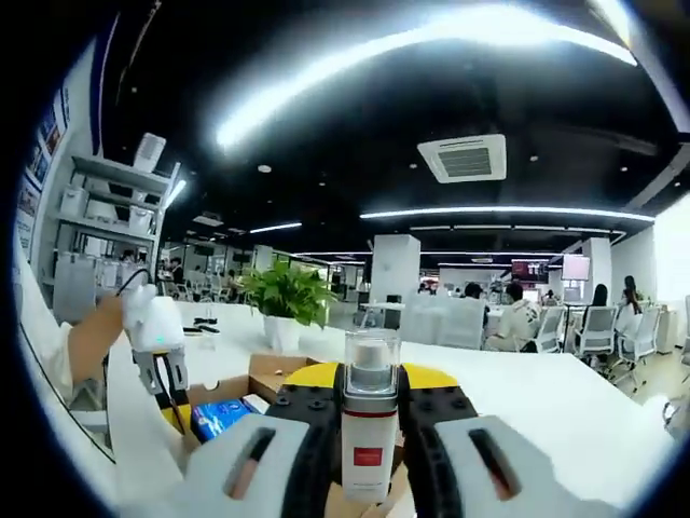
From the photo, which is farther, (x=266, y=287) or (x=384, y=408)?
(x=266, y=287)

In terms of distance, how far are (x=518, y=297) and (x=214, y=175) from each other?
16.008ft

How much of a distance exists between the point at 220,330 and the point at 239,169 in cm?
314.5

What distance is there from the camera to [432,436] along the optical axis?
5.1 centimetres

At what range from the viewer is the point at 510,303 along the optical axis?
221.5 cm

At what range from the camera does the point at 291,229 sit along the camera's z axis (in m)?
5.113

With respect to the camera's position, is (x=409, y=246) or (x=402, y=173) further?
(x=409, y=246)

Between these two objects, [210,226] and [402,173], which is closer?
[402,173]

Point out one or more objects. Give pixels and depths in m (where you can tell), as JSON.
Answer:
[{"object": "white table", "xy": [561, 399]}, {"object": "tissue pack", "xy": [217, 416], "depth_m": 0.211}, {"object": "box", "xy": [270, 372], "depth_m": 0.363}, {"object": "white bottle", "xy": [369, 438], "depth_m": 0.087}, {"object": "potted plant", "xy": [283, 297], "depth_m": 0.756}]

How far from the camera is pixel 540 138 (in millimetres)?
1629

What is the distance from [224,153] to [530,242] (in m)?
6.213

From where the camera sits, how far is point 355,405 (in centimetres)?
9.0

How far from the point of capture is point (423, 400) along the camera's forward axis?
7.0 centimetres

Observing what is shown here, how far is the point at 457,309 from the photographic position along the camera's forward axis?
111.2 centimetres

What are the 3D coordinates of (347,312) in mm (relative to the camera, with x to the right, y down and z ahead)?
(-360, 1120, 5080)

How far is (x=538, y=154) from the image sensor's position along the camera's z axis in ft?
6.138

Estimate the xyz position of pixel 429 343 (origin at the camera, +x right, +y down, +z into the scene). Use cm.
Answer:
(35.0, 42.8, 111.9)

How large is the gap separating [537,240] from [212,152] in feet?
21.214
